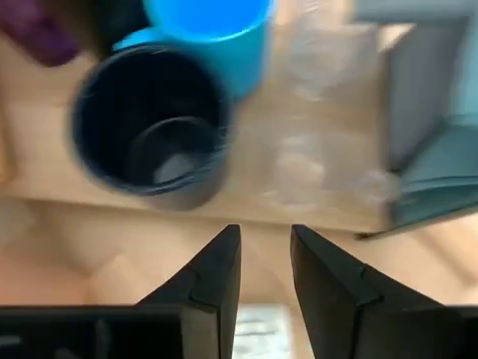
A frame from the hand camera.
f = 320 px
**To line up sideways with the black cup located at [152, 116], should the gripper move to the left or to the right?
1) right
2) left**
2

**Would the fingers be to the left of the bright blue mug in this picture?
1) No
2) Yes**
1

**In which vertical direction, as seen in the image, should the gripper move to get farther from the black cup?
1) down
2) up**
1

